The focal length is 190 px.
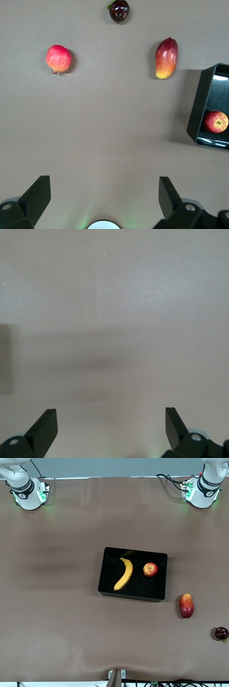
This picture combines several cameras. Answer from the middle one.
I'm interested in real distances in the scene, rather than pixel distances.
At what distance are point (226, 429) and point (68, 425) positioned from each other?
0.577 metres

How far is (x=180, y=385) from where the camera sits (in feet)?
2.035

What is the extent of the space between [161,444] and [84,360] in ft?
1.388

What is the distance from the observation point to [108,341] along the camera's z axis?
24.06 inches

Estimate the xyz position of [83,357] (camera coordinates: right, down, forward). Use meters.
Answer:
(-0.105, 0.048, 0.630)

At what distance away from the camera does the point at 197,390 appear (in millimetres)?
618

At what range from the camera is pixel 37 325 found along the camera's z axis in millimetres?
622

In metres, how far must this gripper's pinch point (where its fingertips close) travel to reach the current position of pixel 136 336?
0.450

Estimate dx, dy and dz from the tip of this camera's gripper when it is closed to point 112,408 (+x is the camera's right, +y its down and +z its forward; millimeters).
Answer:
(-3, 171, 496)

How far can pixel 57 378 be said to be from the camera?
655 millimetres

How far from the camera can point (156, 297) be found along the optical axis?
570mm

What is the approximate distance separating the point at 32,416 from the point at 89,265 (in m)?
0.575

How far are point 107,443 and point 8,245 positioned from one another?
0.751 metres

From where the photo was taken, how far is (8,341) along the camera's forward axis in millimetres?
642

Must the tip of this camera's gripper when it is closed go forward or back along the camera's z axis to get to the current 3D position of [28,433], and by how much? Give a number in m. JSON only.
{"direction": "back", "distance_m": 0.045}

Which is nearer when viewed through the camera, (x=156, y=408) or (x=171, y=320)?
(x=171, y=320)

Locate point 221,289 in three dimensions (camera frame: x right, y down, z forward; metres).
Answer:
(0.330, -0.166, 0.547)

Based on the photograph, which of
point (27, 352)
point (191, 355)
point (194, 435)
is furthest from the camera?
point (27, 352)

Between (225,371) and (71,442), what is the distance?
613 mm

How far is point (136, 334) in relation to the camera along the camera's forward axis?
598 millimetres

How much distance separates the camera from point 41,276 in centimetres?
58.8

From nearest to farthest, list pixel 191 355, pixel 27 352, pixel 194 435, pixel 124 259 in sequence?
pixel 194 435, pixel 124 259, pixel 191 355, pixel 27 352

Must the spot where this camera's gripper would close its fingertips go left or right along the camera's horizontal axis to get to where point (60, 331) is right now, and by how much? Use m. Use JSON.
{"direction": "left", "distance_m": 0.174}

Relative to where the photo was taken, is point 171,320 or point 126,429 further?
point 126,429

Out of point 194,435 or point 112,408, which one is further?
point 112,408

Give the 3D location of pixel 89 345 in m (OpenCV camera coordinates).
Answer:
(-0.083, 0.007, 0.620)

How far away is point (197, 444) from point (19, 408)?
73.9cm
